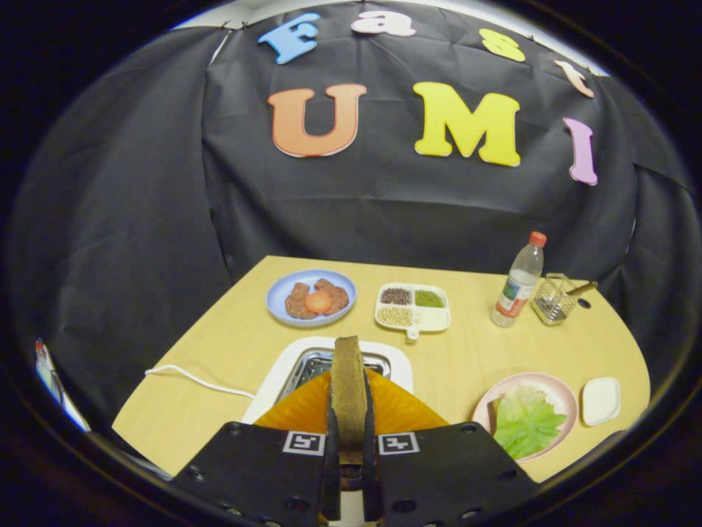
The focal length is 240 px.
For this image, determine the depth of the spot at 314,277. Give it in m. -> 0.602 m.
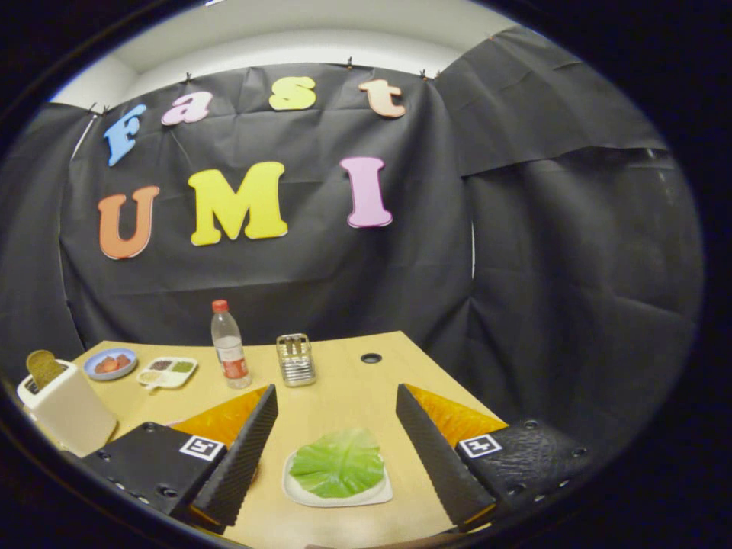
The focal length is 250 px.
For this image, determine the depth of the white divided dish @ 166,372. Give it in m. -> 0.427 m.
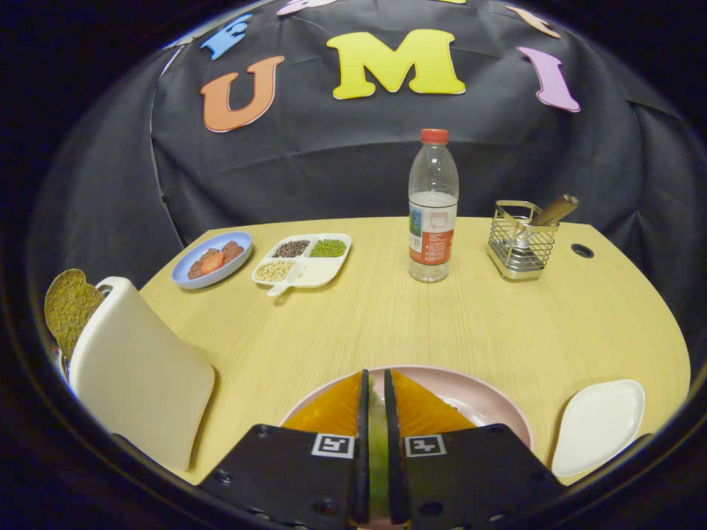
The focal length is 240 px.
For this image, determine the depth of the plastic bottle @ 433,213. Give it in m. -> 0.268 m.
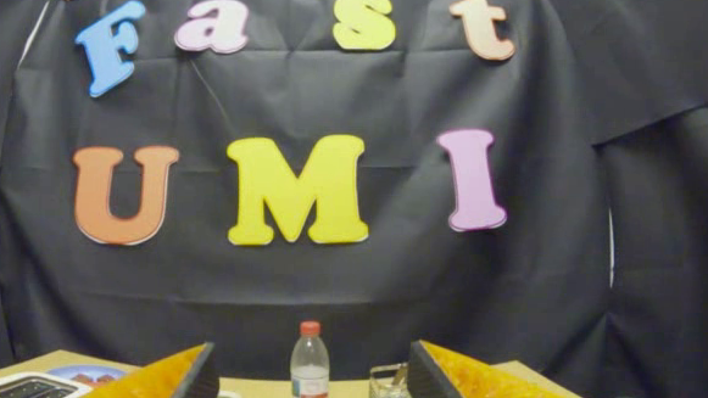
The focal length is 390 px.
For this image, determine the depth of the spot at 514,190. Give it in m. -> 1.034 m.
